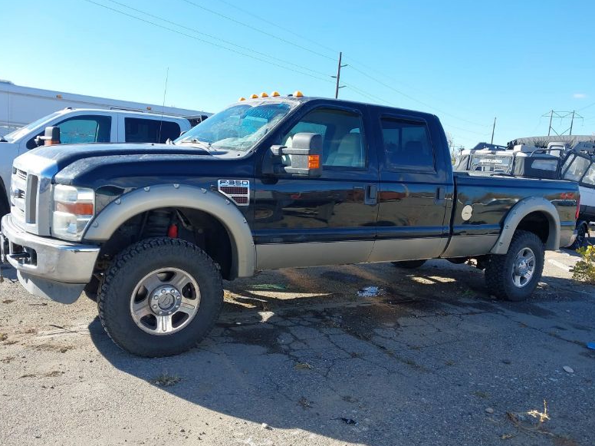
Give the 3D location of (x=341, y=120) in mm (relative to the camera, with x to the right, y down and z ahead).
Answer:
(411, -952, 4779)

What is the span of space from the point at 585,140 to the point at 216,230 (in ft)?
55.4

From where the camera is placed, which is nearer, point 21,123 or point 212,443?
point 212,443

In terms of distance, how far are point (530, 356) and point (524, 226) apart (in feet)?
8.91

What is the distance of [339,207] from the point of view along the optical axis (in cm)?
456

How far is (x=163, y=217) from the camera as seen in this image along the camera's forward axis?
4099 millimetres

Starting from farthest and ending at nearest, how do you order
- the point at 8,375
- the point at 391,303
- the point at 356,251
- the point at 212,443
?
the point at 391,303 → the point at 356,251 → the point at 8,375 → the point at 212,443

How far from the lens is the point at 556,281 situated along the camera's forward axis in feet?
26.3

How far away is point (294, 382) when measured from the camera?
360 centimetres

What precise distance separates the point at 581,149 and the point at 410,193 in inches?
493

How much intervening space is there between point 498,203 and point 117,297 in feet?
14.1

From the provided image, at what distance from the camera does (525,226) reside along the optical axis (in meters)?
6.81

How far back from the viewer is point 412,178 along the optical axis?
5055 mm

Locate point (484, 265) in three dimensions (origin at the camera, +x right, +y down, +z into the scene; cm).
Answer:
(236, 53, 646)

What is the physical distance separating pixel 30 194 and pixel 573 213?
250 inches

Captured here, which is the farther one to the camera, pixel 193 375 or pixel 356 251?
pixel 356 251

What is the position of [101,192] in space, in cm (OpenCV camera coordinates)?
(-134, -21, 348)

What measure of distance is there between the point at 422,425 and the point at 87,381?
2.20 metres

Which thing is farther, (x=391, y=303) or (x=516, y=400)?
(x=391, y=303)

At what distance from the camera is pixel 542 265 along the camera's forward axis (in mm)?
6533

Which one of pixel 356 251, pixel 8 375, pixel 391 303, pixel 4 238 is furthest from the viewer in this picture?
pixel 391 303

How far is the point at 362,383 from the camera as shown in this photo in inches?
145

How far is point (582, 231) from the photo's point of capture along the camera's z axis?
13167mm
